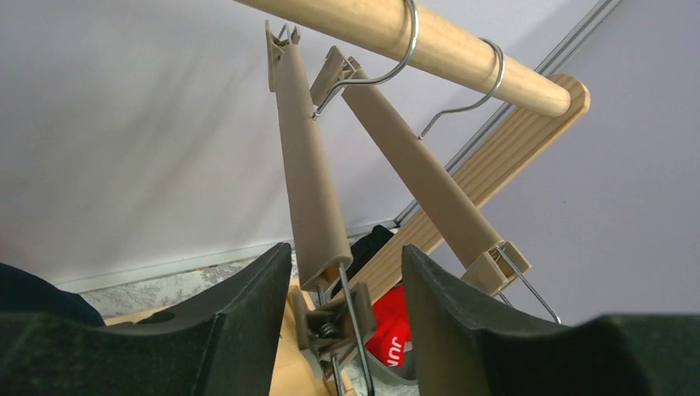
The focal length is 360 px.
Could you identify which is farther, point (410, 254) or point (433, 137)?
point (433, 137)

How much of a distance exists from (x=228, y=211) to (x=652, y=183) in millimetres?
860

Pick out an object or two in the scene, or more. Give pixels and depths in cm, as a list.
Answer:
- wooden rod (376, 26): 14.5 cm
- spring clip (330, 318): 14.8 cm

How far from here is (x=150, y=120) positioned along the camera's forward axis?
0.41 meters

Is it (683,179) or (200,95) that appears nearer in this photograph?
(200,95)

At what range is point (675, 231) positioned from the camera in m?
0.72

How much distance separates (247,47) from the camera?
0.40 m

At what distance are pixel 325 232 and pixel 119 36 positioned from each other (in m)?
0.31

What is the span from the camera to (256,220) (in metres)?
0.70

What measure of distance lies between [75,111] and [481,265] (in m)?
0.41

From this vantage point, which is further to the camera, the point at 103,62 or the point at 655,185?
the point at 655,185

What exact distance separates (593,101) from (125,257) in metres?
1.00

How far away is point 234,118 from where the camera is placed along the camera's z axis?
1.546 ft

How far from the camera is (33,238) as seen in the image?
1.478 ft

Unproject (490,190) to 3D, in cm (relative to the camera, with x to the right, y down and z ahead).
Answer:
(15.2, -1.1, 38.7)

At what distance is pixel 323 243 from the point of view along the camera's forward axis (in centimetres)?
15.2

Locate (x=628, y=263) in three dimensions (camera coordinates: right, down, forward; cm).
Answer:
(60.7, 13.7, 76.9)

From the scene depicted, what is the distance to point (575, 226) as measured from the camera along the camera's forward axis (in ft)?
2.74
